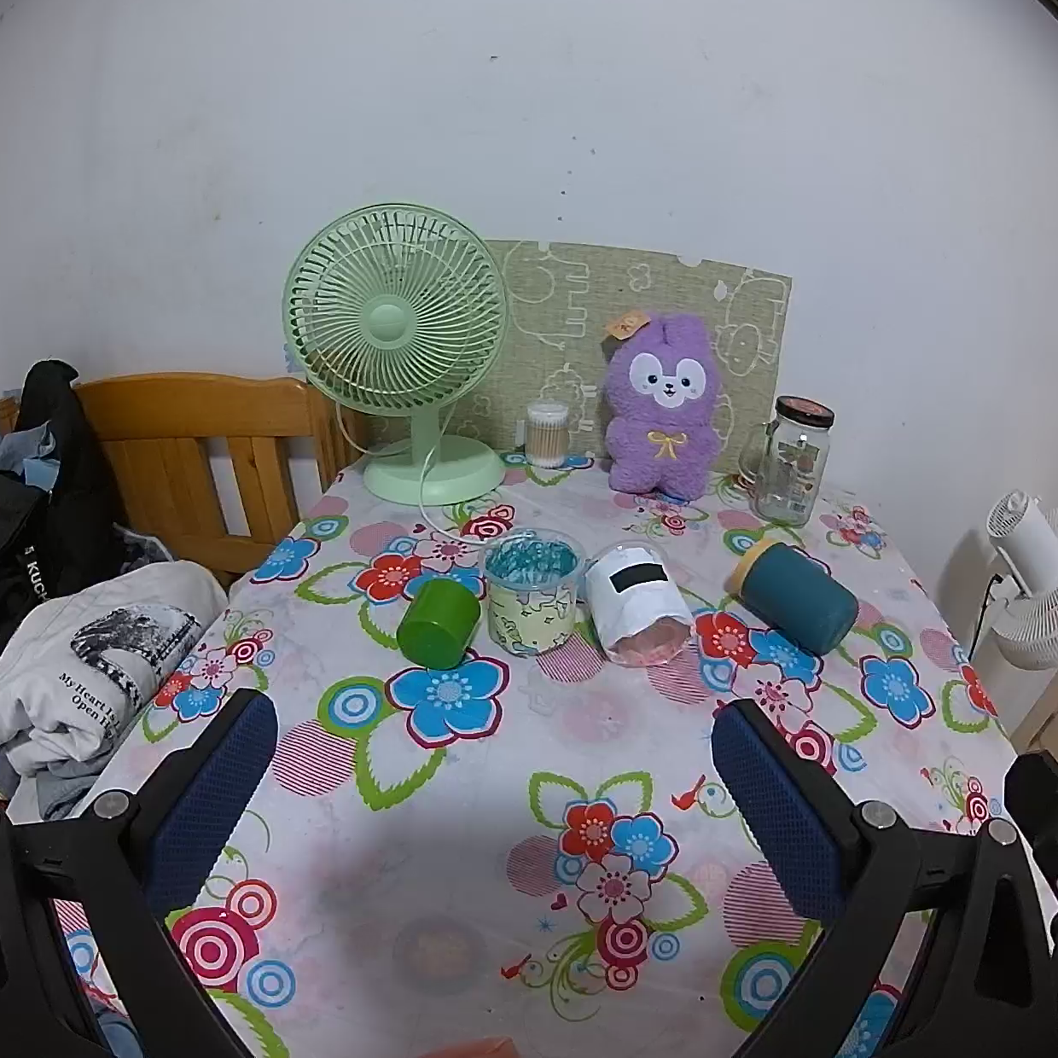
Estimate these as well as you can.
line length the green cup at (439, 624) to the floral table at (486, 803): 12.6 centimetres.
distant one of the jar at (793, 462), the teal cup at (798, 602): The jar.
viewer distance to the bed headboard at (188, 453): 76.8 centimetres.
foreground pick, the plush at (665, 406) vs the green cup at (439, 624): The green cup.
